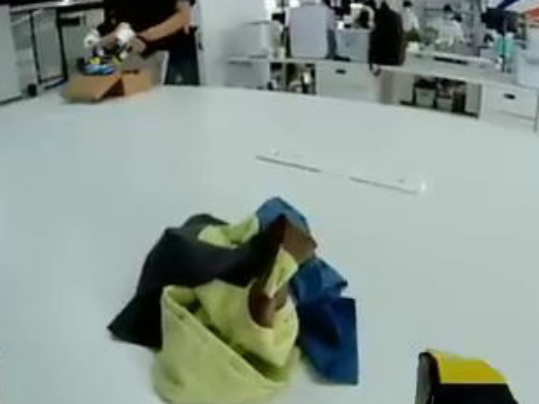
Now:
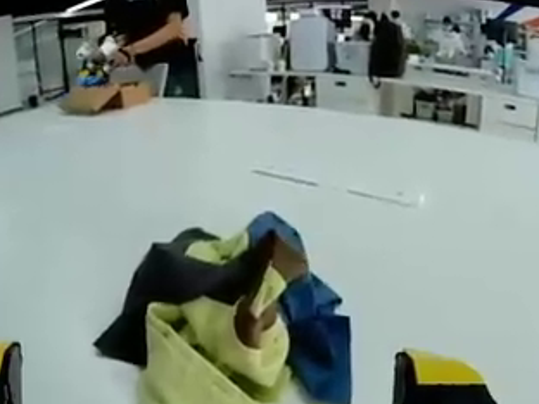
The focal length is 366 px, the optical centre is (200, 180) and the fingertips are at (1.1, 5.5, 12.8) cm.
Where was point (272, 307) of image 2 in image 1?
[283, 289]
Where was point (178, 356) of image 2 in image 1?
[194, 337]
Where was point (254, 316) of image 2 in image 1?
[268, 297]
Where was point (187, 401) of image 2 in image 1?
[202, 381]
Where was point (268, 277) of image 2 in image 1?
[280, 259]
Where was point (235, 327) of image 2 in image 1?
[249, 308]
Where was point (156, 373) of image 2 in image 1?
[171, 355]
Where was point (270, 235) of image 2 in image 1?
[280, 220]
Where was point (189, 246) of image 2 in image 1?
[200, 230]
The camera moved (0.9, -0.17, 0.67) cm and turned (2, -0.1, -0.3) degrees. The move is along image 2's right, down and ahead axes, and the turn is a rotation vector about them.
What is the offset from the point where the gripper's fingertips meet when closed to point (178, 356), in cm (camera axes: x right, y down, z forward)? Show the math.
In image 1: (194, 337)
Lens distortion: large, but it mostly cancels out here
Without the rotation = (194, 337) rotated by (-2, 0.1, 0.3) degrees = (194, 352)
Parallax in x = 194 − 178 = 16 px
Pixels from centre = 194 − 200 = -6 px
Depth = (focal length × move right − pixels from centre × move ahead) ÷ parallax = (366 × 0.9 − (-6) × 0.67) ÷ 16 = (329.4 − (-4.02)) ÷ 16 = 333.42 ÷ 16 = 20.8 cm
Right of the camera ≈ -1.3 cm
Down from the camera ≈ 10.9 cm
Offset = (right, down, depth) − fingertips = (-1.3, 10.9, 20.8) − (1.1, 5.5, 12.8) = (-2.4, 5.4, 8.0) cm
If I closed now, would that point be between the fingertips? no
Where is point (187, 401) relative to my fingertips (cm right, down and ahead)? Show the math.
In image 1: (202, 381)
Lens distortion: too large to triangulate
Depth by eye ≈ 20.7 cm
Right of the camera ≈ -0.8 cm
Down from the camera ≈ 14.3 cm
Offset = (right, down, depth) − fingertips = (-0.8, 14.3, 20.7) − (1.1, 5.5, 12.8) = (-1.9, 8.8, 7.9) cm
If I closed now, would that point be between the fingertips? no
